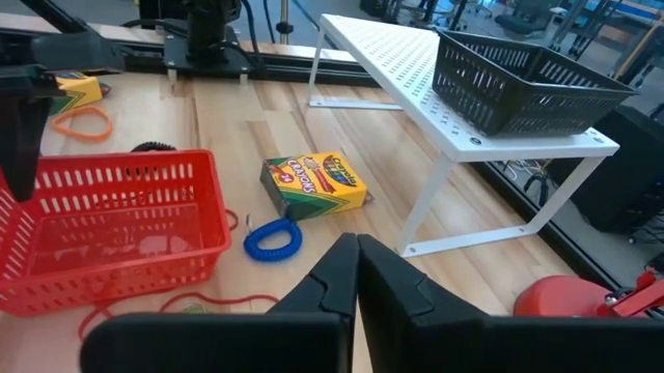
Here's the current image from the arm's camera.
Q1. The crayon box: how wide? Give it in mm.
A1. about 103 mm

Q2. Camera distance of the blue coil? Give it in mm.
A2. about 321 mm

Q3. Estimate how far the crayon box at x=314, y=183 lies from the blue coil at x=272, y=238 in the physical scene. Give it in mm.
A3. about 74 mm

